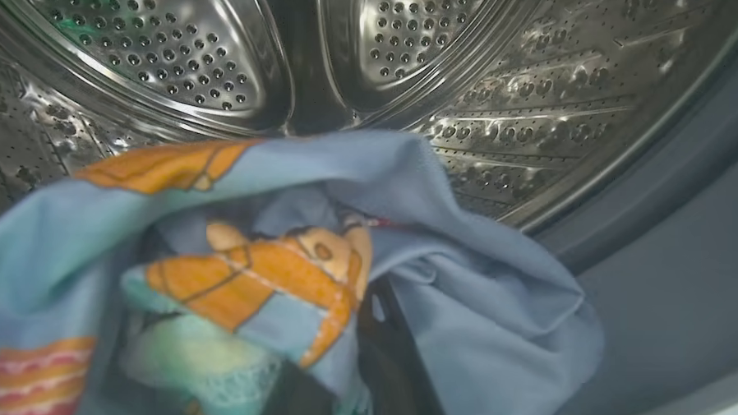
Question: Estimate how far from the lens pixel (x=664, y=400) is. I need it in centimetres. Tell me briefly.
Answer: The range from the camera to pixel (x=664, y=400) is 12.3 cm.

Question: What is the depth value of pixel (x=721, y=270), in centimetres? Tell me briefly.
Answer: Pixel (x=721, y=270) sits 12.1 cm from the camera.

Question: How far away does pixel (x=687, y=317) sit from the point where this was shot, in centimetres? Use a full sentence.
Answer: In this image, the depth of pixel (x=687, y=317) is roughly 12.5 cm.

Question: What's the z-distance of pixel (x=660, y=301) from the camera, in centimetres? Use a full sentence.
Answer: From where the picture was taken, pixel (x=660, y=301) is about 13.4 cm away.

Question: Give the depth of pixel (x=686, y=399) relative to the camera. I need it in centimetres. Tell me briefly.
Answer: The camera's distance to pixel (x=686, y=399) comes out to 11.9 cm.

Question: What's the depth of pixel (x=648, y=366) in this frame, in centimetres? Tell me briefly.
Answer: From the lens, pixel (x=648, y=366) is about 13.0 cm away.

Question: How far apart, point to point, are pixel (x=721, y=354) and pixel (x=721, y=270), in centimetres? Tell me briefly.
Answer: Straight-line distance, pixel (x=721, y=354) to pixel (x=721, y=270): 2.5 cm.

